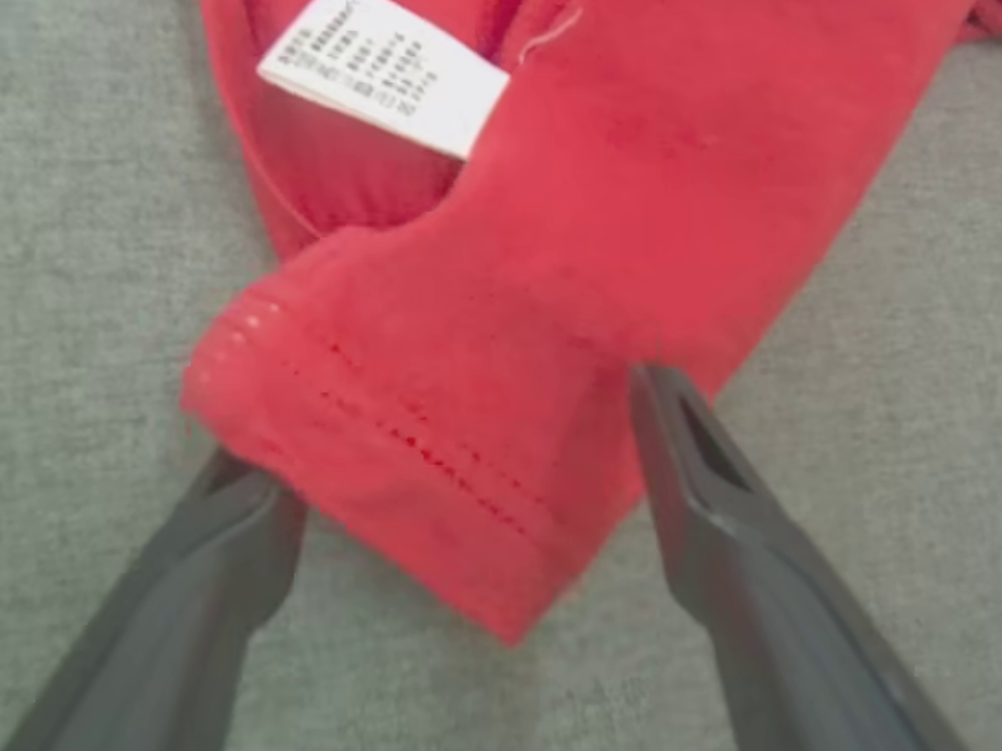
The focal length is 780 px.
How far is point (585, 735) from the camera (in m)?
0.121
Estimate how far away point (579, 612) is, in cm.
12.5
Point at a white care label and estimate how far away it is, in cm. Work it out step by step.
Location: (383, 65)
Opposite edges: (294, 21), (485, 123)
Span in the image = sqrt((485 - 294)^2 + (123 - 21)^2) = 217 px
Actual span ≈ 3.4 cm
Distance = focal length * actual span / span in the image = 780 * 3.4 / 217 = 12.2 cm
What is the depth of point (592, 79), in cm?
12.9
